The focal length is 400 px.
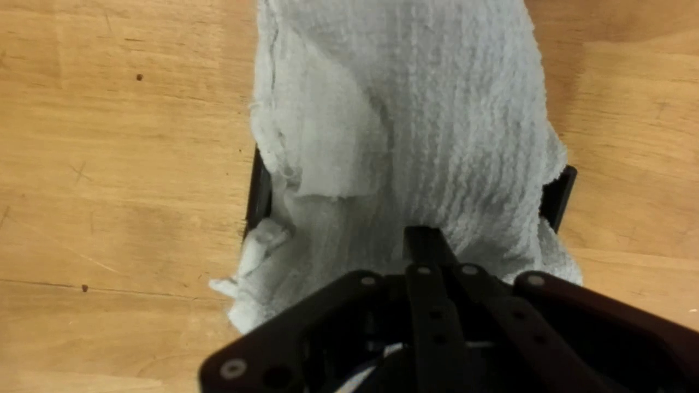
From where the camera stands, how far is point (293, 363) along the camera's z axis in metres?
0.089

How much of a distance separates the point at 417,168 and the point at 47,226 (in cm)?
29.4

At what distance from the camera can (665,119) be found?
11.83 inches

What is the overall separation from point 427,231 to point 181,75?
215 millimetres

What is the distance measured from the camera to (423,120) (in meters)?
0.152

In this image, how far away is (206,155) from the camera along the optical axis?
11.53 inches

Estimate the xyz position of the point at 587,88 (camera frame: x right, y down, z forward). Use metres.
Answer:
(0.172, -0.081, 0.292)

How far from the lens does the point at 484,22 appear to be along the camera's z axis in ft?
0.471

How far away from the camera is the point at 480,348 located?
96 millimetres

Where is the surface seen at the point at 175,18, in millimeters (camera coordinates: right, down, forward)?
(-118, -121, 269)

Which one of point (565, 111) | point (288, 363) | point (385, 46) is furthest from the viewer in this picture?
point (565, 111)

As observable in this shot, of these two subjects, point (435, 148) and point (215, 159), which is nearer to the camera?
point (435, 148)

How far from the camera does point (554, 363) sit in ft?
0.261

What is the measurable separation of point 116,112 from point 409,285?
26.1 cm

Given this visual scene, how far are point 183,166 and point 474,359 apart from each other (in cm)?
26.1

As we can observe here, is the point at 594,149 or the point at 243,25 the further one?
the point at 594,149

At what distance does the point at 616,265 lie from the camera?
32.9cm

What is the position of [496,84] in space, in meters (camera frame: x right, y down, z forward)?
(0.054, -0.043, 0.149)

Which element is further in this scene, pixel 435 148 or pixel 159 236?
pixel 159 236

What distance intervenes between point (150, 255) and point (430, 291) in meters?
0.267

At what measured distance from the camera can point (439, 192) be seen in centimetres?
16.0

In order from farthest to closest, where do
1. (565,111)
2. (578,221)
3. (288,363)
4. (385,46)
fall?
(578,221) → (565,111) → (385,46) → (288,363)

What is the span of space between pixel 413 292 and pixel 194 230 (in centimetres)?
23.9
